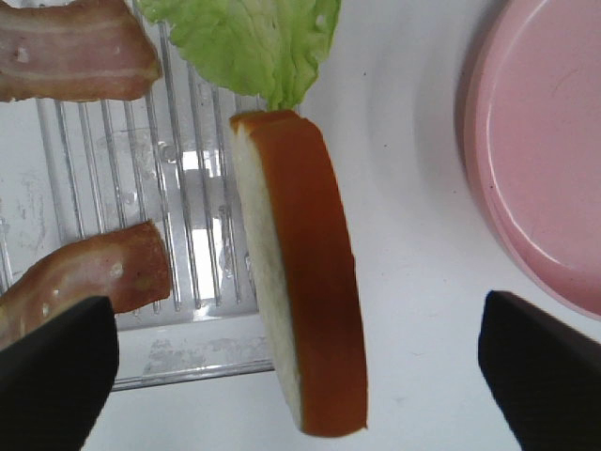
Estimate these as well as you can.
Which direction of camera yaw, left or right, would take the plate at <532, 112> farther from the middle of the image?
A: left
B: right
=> A
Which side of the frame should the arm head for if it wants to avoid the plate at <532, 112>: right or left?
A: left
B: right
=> A
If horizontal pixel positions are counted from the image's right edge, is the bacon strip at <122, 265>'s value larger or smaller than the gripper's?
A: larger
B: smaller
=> A
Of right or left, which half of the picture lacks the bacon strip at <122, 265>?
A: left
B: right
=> B
